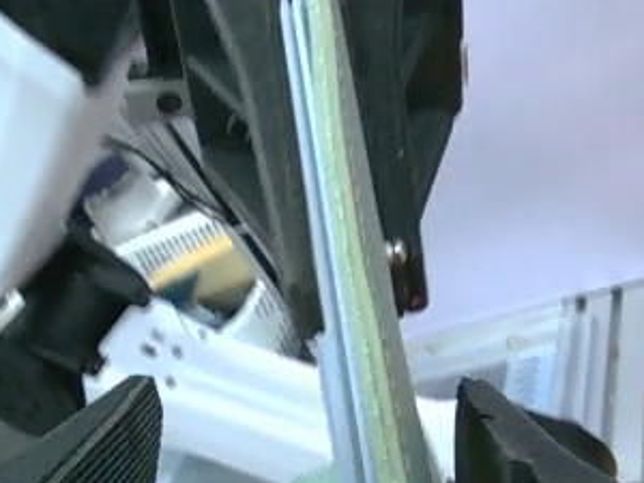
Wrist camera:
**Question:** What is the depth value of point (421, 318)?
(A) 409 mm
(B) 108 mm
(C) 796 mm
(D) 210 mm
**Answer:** C

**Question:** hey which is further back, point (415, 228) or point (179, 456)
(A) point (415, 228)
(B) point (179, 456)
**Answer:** B

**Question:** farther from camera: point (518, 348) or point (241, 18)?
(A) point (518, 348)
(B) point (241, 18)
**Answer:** A

